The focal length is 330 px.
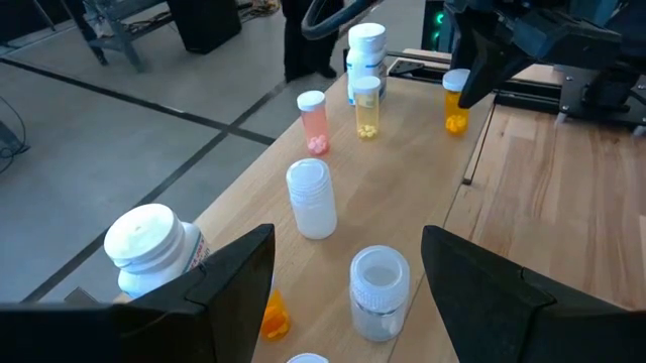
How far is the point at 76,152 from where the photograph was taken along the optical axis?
220.5cm

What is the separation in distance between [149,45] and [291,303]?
4061 millimetres

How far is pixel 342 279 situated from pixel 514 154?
42.8 centimetres

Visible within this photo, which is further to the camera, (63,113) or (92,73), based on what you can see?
(92,73)

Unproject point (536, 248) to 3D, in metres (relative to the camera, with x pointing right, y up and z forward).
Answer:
(0.263, -0.080, 0.404)

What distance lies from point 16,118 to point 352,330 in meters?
3.606

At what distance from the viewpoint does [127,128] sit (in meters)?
2.361

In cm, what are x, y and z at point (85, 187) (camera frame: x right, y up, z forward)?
(-143.4, -1.6, 193.4)

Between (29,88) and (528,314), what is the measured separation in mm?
4176

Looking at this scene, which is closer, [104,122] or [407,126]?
[407,126]

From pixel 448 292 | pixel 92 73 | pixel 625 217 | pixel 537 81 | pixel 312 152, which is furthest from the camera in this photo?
pixel 92 73

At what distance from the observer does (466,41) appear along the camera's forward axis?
30.2cm

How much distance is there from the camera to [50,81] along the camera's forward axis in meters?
3.113

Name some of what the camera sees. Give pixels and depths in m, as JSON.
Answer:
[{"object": "seemingly orange bottle", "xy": [453, 102], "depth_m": 0.328}, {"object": "shelf", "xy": [424, 172], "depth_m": 0.308}]

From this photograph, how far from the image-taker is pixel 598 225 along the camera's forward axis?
41.7 cm

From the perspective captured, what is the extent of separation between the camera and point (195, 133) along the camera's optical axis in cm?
221.2

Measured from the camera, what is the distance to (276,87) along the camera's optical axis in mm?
2545

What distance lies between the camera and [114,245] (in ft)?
0.573
